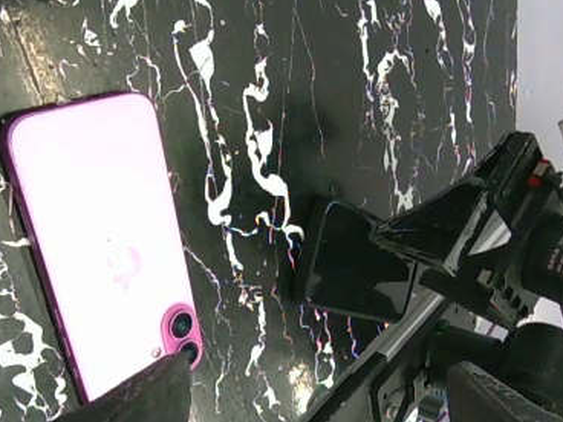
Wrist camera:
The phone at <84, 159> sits 16.0 cm from the gripper's fingertips.
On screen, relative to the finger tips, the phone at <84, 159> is higher.
